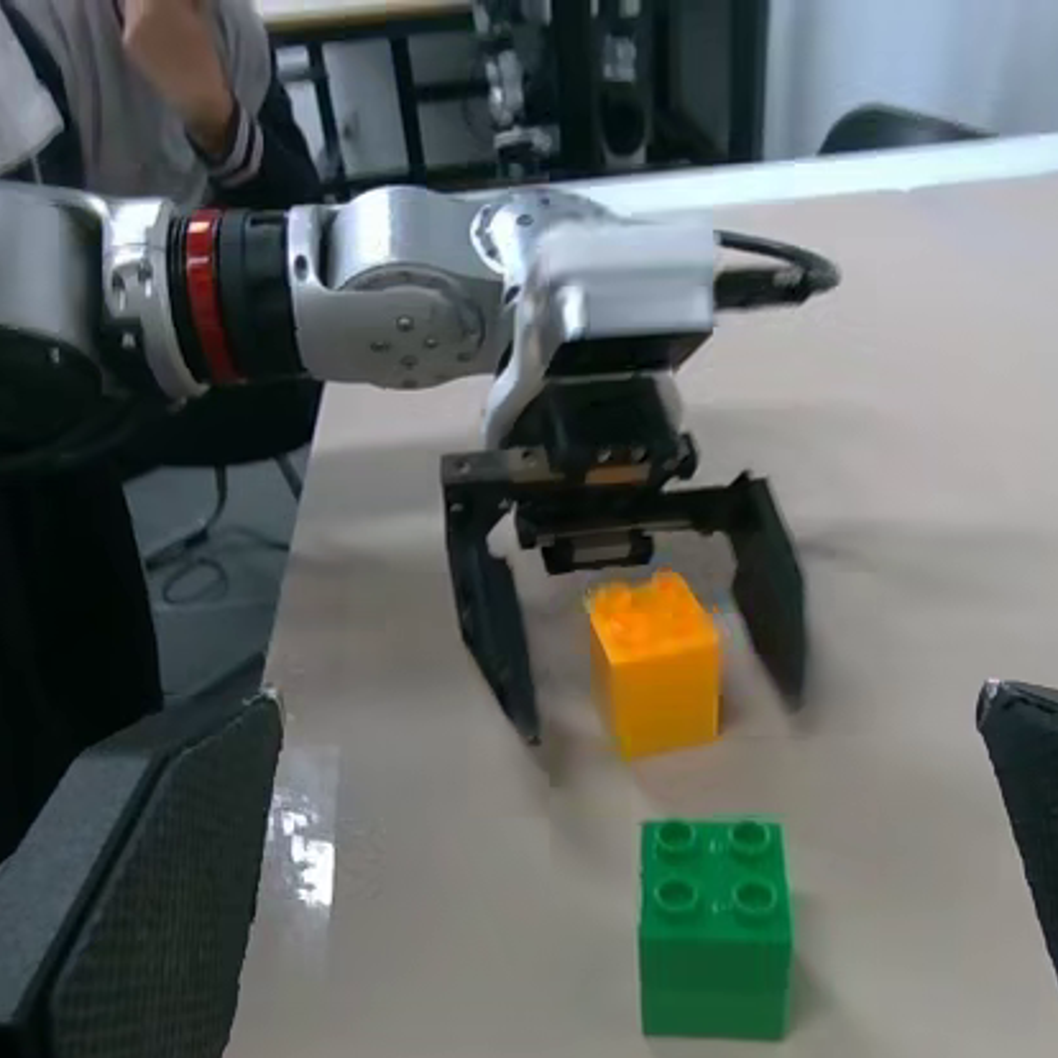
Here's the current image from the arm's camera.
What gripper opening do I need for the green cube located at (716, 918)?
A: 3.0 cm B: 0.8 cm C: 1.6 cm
A
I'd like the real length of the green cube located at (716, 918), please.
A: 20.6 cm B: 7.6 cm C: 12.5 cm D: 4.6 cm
D
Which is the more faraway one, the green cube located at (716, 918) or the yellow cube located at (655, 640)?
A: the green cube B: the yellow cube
B
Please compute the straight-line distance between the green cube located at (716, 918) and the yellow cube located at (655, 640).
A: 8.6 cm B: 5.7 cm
A
